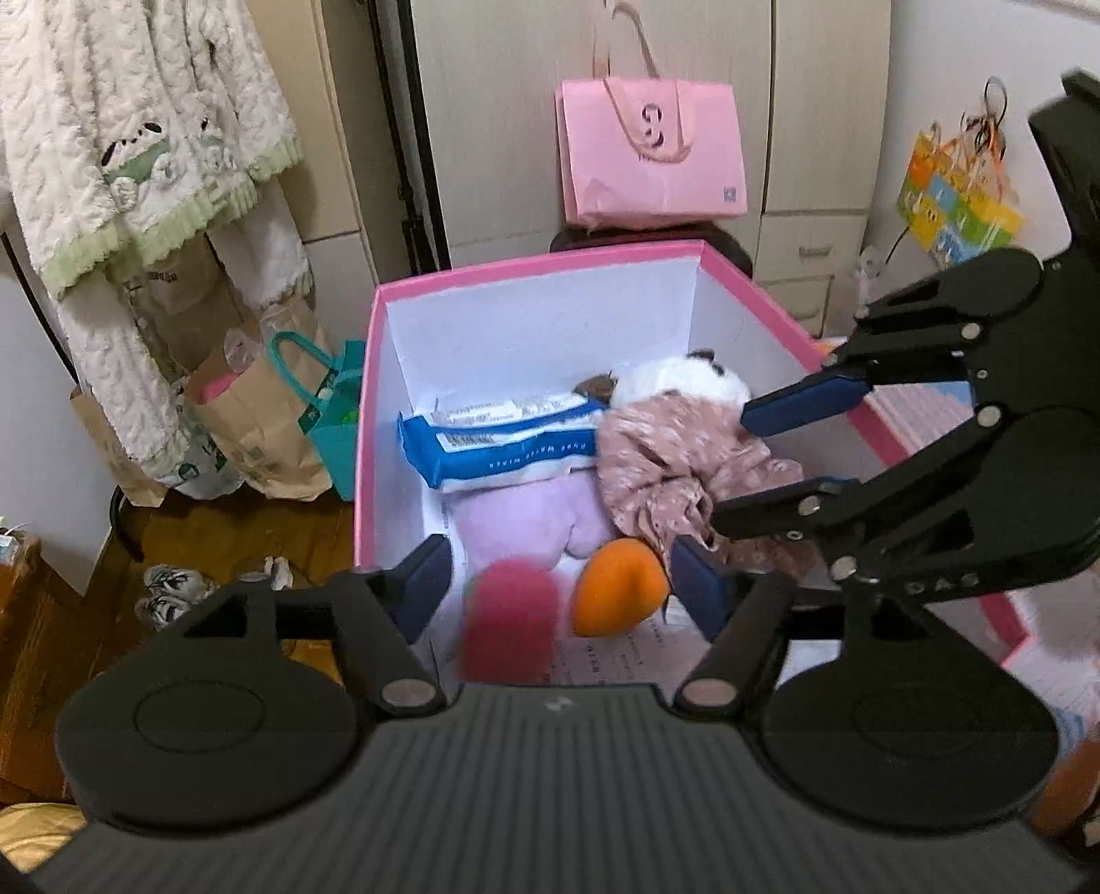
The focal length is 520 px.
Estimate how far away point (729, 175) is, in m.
0.778
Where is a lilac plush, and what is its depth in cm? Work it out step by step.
Location: (540, 520)
Edge pixels: (527, 483), (544, 569)
Apparent span = sqrt((544 - 527)^2 + (569 - 483)^2) = 88 px
True span: about 4.2 cm
Distance from the camera = focal length * true span / apparent span = 520 * 4.2 / 88 = 24.8 cm
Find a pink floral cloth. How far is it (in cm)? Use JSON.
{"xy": [674, 454], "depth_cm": 22.1}
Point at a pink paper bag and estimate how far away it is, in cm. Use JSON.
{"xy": [651, 153], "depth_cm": 76.0}
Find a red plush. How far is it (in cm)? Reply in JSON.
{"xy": [513, 603], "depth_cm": 21.9}
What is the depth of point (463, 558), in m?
0.252
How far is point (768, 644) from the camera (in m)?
0.072
